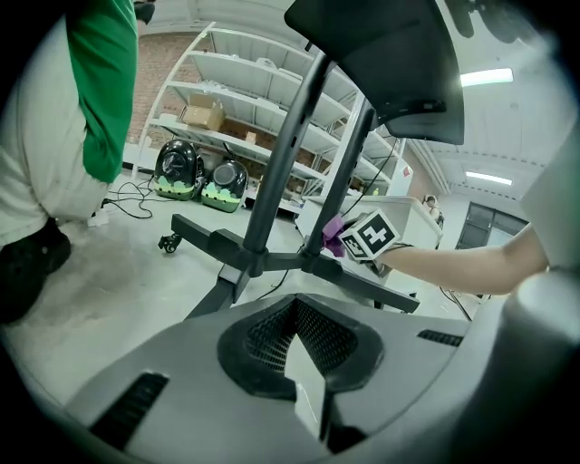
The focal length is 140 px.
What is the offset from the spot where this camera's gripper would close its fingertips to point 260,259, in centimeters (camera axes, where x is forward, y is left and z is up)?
(17.6, 7.5, -1.3)

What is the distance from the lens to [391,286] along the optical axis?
42.0 centimetres

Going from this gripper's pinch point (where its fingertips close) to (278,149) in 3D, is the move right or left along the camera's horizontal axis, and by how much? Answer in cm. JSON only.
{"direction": "left", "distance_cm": 3.2}

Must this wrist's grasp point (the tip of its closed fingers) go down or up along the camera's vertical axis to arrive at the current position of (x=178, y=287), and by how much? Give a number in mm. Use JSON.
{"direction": "down", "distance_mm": 85}

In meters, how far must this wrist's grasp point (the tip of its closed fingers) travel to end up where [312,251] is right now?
0.30

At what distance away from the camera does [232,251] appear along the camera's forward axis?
0.29 m

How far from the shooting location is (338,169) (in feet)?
1.18

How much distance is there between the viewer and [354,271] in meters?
0.53

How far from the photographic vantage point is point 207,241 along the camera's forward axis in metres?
0.31

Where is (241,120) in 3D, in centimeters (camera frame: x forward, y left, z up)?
(141.1, 63.5, 136.6)

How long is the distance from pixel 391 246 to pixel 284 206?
3.908 feet

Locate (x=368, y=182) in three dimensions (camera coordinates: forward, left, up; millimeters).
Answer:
(2063, -1283, 778)

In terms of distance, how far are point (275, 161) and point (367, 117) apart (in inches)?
13.06

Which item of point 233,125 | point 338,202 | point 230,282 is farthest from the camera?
point 233,125

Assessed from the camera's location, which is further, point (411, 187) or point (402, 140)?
point (411, 187)

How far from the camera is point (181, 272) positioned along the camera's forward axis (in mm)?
299

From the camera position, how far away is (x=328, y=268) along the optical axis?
401 mm

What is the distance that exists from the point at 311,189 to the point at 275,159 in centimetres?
170.6

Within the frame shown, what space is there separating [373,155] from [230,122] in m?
2.21

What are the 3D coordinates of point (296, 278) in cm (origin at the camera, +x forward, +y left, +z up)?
(50.4, -1.9, -19.0)

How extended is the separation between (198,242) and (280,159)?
286 millimetres

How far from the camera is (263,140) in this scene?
162.1 cm

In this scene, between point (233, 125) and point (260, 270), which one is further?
point (233, 125)

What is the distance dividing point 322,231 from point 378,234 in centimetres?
18.9

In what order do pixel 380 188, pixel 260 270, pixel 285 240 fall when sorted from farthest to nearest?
pixel 380 188, pixel 285 240, pixel 260 270

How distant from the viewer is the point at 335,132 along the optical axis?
173.8 centimetres

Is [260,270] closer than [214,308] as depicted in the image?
No
